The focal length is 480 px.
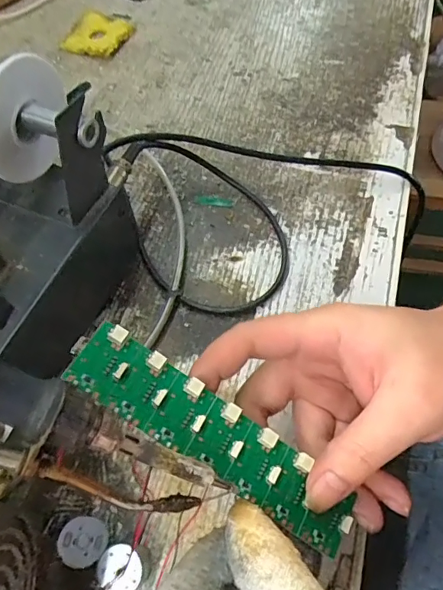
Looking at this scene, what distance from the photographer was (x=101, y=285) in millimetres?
332

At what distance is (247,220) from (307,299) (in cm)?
7.7

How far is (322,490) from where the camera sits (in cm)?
20.5

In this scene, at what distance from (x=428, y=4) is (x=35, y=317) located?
46.0cm

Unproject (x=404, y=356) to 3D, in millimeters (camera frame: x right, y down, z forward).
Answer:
(79, 27, 209)

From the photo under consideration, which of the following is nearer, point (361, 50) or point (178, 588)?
point (178, 588)

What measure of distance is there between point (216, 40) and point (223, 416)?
1.244 ft

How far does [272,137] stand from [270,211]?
78 millimetres

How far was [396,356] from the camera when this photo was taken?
8.27 inches

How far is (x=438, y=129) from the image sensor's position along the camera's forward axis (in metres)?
0.796

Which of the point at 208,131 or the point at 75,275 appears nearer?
the point at 75,275

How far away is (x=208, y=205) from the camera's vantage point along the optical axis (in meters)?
0.363

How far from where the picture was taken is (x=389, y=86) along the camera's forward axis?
41.4 cm

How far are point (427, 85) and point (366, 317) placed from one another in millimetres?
1096

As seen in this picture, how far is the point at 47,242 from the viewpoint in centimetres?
26.6

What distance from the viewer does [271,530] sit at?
0.181 m

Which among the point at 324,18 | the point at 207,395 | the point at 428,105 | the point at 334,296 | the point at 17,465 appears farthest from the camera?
the point at 428,105

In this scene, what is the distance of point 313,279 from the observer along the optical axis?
0.331m

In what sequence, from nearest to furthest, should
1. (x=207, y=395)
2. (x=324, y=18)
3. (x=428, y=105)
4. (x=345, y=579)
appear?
(x=207, y=395)
(x=345, y=579)
(x=324, y=18)
(x=428, y=105)

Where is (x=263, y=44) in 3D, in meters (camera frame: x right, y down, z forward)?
(0.039, -0.234, 0.448)

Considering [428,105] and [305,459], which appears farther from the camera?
[428,105]

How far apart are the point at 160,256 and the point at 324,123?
0.597 feet

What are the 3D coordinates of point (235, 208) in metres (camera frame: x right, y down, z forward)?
(0.011, -0.065, 0.361)
